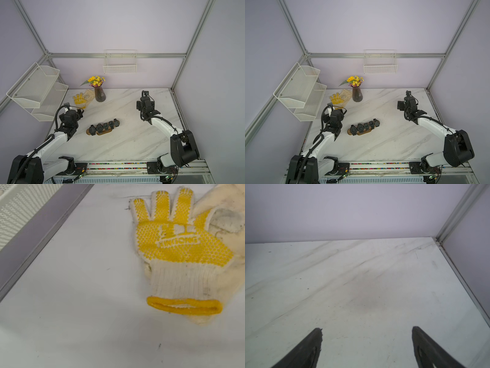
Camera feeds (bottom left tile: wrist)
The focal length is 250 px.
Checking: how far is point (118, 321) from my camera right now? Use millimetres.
Around 291 millimetres.

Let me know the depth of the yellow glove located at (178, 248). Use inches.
Around 12.2 inches.

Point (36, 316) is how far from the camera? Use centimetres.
Around 30.2 centimetres.

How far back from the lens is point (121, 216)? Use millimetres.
Around 391 millimetres.

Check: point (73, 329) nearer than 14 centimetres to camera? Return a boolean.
False

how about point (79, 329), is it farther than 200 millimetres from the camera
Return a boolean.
True

